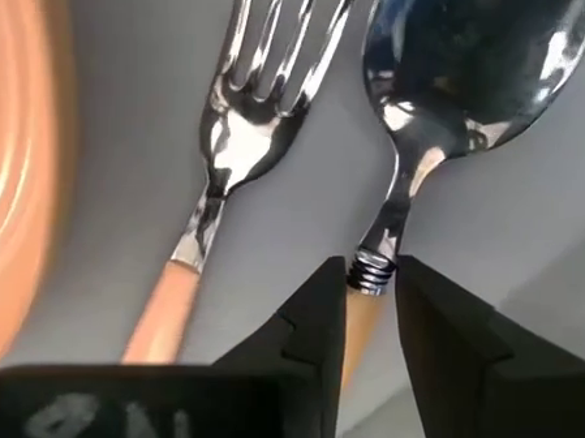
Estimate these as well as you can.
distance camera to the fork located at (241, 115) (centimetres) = 9.5
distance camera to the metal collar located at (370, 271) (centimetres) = 10.4
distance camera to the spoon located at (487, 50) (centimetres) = 8.2
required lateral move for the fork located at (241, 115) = left
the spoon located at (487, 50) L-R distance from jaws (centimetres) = right by 2.0
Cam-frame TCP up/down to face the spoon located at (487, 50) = up
